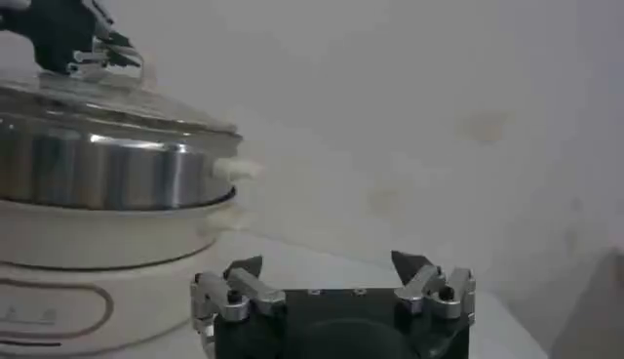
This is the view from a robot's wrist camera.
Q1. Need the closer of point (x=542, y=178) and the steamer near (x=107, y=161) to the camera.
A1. That's the steamer near (x=107, y=161).

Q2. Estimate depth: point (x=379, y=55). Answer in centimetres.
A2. About 61.4cm from the camera.

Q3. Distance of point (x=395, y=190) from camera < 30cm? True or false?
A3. False.

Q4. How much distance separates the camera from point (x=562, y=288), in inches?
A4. Looks like 25.0in.

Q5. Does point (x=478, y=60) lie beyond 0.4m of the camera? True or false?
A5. True.

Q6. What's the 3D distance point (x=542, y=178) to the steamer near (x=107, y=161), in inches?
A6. roughly 27.6in

